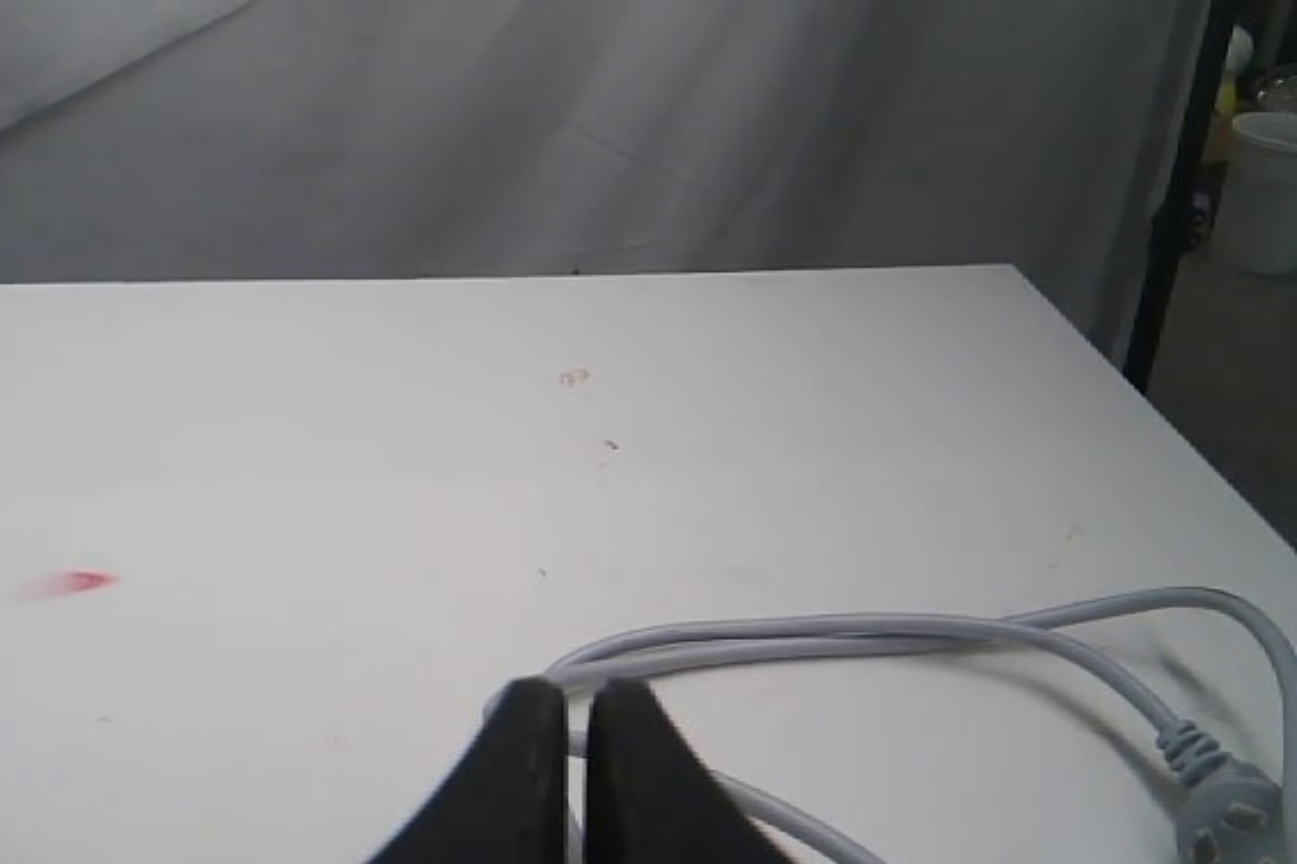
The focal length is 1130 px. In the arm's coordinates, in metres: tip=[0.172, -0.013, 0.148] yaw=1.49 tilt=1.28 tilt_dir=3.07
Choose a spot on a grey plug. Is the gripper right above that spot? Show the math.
Grey plug: pixel (1233, 837)
Where the gripper would land: below the picture
Error right in the picture ≈ 0.180 m
Error up in the picture ≈ 0.116 m
Picture right, in the arm's axes = (cos(yaw), sin(yaw)) = (cos(1.49), sin(1.49)) = (0.081, 0.997)
Picture up, in the arm's axes = (-sin(yaw), cos(yaw)) = (-0.997, 0.081)
Move = error right · picture right + error up · picture up = 0.180 · (0.081, 0.997) + 0.116 · (-0.997, 0.081) = (-0.101, 0.189) m
New position = tip + move = (0.172, -0.013) + (-0.101, 0.189) = (0.071, 0.176) m
Length of the move = √((-0.101)² + 0.189²) = 0.214 m
Lined up (within 0.02 m)? 0.214 ≥ 0.02, so no
